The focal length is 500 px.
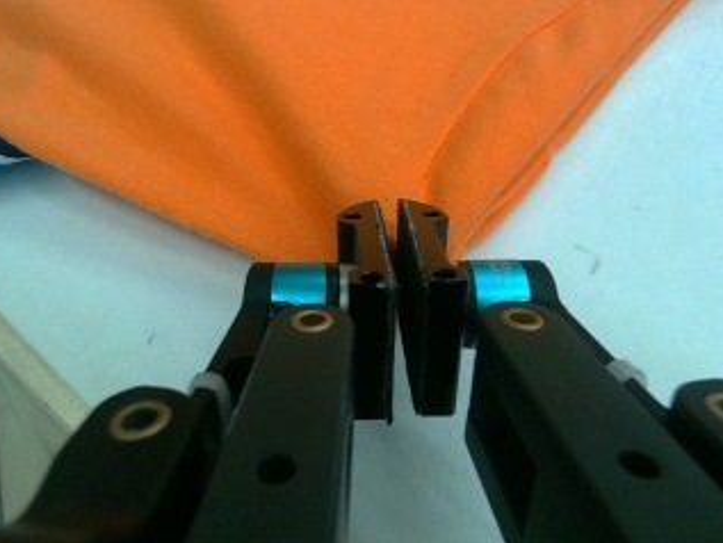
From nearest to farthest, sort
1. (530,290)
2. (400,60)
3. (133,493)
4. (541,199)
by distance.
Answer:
1. (133,493)
2. (530,290)
3. (541,199)
4. (400,60)

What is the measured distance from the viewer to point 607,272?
0.401ft

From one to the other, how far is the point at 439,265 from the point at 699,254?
0.080 meters

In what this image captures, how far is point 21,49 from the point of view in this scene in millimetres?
149

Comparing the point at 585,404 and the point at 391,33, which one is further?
the point at 391,33

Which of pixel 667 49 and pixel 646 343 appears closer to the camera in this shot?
pixel 646 343

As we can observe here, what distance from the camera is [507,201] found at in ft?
0.433

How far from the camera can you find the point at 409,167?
0.129m

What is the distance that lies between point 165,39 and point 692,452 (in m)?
0.169

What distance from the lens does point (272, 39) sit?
0.511 feet

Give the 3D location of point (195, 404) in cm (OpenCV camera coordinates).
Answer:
(-2.1, 1.7, 6.1)

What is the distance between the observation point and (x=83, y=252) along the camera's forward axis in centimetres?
13.0

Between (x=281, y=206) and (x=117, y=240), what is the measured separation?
0.047 meters

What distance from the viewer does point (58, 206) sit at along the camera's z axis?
0.137 m

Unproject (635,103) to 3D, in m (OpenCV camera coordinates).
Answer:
(0.081, -0.050, 0.148)

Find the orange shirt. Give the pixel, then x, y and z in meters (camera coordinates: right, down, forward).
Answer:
[265, 101], at (-0.028, -0.050, 0.146)

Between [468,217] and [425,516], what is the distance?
0.065m

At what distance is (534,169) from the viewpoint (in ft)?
0.447
